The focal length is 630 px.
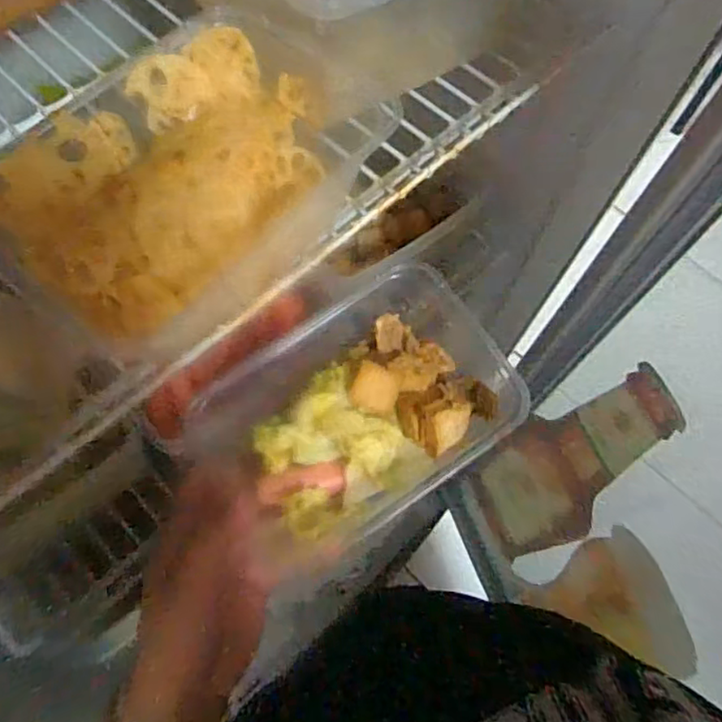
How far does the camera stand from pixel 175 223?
0.855 ft

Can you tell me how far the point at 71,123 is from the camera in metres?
0.264

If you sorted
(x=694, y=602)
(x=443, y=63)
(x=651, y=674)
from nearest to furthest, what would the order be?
1. (x=651, y=674)
2. (x=443, y=63)
3. (x=694, y=602)

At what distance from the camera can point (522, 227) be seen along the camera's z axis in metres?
0.568

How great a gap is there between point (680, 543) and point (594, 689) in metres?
0.383

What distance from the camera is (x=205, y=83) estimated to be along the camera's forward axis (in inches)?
12.09

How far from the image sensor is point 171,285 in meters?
0.262

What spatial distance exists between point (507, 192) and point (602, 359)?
0.829 ft

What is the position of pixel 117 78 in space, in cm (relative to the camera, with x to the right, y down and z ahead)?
(-11.1, -12.9, 27.7)

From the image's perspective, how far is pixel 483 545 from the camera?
124.5cm

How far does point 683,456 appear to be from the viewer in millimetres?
650

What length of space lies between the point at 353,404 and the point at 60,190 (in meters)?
0.183

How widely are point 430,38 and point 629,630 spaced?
0.726 meters

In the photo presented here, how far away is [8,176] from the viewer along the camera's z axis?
0.256 meters

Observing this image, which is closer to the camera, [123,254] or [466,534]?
[123,254]

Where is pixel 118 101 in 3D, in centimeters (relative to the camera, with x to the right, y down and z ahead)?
(-11.1, -11.9, 27.9)

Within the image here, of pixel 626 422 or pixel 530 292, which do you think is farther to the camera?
pixel 626 422

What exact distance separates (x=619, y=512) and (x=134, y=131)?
674 mm

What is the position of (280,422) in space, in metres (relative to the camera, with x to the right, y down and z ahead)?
(-0.046, 0.035, 0.361)

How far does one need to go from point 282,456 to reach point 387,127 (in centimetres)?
19.8

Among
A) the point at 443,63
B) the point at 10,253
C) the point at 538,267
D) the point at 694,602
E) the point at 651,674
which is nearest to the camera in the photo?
the point at 10,253

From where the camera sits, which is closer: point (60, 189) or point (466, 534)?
point (60, 189)

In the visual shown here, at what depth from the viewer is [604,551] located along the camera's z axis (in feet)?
2.639
